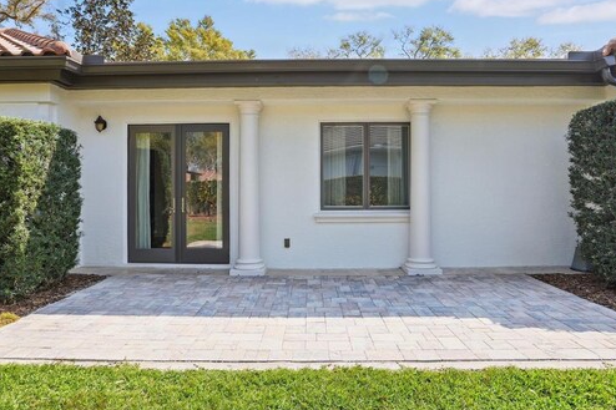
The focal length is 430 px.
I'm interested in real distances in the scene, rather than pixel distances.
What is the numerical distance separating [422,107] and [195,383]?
574 cm

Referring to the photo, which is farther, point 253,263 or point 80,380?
point 253,263

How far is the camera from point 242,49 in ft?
88.3

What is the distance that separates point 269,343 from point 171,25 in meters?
24.6

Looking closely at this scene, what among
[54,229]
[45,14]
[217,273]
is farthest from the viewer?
[45,14]

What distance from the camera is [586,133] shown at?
20.2 feet

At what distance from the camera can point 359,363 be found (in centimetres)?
385

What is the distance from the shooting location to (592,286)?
6517mm

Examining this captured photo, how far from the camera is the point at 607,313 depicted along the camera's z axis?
5.24m

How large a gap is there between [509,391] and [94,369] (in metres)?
3.36

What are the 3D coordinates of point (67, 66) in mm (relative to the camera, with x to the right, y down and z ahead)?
(-3813, -2205, 6747)

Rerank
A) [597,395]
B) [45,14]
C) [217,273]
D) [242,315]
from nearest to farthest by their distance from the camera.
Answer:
1. [597,395]
2. [242,315]
3. [217,273]
4. [45,14]

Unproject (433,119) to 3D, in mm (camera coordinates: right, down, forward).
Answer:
(2310, -1590, 7774)

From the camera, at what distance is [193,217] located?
7935 millimetres

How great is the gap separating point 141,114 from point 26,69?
6.03ft

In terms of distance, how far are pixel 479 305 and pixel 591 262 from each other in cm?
211

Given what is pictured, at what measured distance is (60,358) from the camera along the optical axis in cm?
400

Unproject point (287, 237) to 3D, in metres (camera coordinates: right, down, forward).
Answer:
(-0.38, 0.59, 7.98)

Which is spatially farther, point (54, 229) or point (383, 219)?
point (383, 219)

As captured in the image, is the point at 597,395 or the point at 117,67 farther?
the point at 117,67

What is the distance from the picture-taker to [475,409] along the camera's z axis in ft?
10.0

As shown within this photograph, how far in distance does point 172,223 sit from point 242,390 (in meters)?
5.12

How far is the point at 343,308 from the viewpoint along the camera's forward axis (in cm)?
551
